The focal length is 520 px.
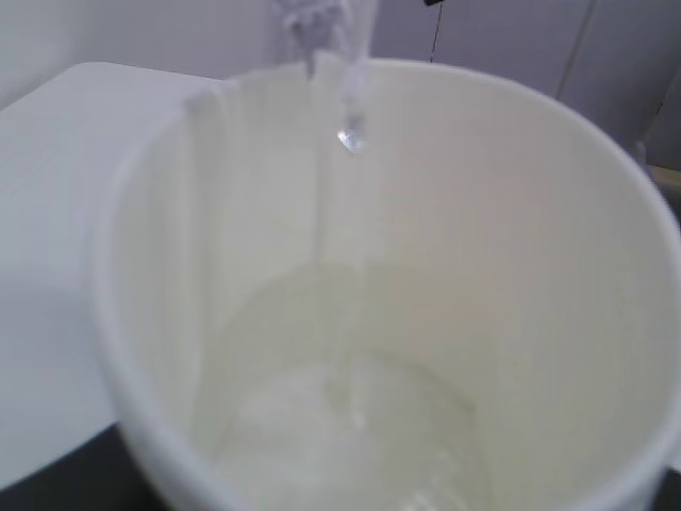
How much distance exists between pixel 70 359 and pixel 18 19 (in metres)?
0.411

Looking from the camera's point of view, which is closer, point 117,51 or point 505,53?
point 117,51

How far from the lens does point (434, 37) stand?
1.457 meters

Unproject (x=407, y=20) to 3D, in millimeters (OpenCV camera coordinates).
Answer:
(183, -600, 1455)

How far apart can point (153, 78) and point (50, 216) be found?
27.7 cm

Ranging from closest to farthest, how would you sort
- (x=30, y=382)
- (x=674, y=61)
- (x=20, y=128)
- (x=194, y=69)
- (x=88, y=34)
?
(x=30, y=382)
(x=20, y=128)
(x=88, y=34)
(x=194, y=69)
(x=674, y=61)

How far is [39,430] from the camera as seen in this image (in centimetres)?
27.3

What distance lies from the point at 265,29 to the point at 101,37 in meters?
0.617

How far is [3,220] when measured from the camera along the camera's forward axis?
1.324 ft

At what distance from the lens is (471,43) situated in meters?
1.429

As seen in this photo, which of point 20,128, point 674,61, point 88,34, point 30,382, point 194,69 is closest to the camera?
point 30,382

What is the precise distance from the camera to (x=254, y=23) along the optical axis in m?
1.172

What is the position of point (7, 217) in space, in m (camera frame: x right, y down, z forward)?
(-0.256, -0.016, 0.406)

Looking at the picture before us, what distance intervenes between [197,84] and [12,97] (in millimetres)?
191

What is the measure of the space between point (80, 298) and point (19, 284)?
44 mm

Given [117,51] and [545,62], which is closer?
[117,51]

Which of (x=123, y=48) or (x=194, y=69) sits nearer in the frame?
(x=123, y=48)

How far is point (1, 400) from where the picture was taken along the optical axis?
28.4 centimetres

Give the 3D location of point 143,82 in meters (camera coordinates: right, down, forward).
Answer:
(-0.231, -0.182, 0.616)

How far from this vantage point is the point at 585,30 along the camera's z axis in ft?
4.399

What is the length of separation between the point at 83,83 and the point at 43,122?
0.325ft

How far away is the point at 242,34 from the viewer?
1.113 meters

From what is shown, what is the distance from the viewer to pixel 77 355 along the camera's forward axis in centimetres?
31.1
